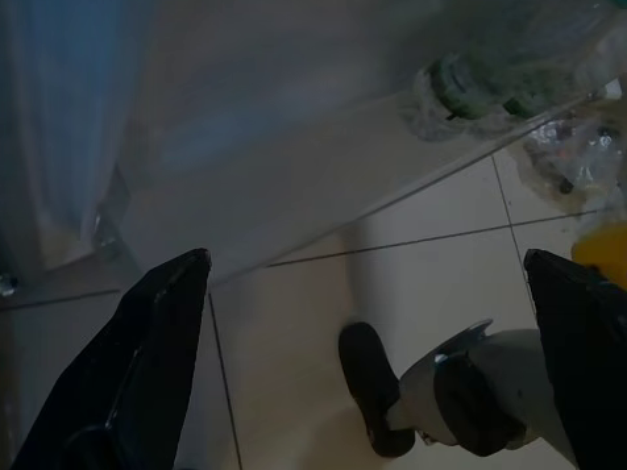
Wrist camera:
If I'm looking through this camera, how far away is the spot at <335, 86>?
40.2 cm.
Which is nearest the camera out of the spot at <601, 325> and the spot at <547, 186>?
The spot at <601, 325> is nearer the lens.
What is the true 3D distance from the spot at <335, 86> to the spot at <511, 165>?
That's roughly 65.1 cm.
As seen in the photo, which lies farther from the camera: the spot at <572, 203> or the spot at <617, 386>?
The spot at <572, 203> sits farther back.
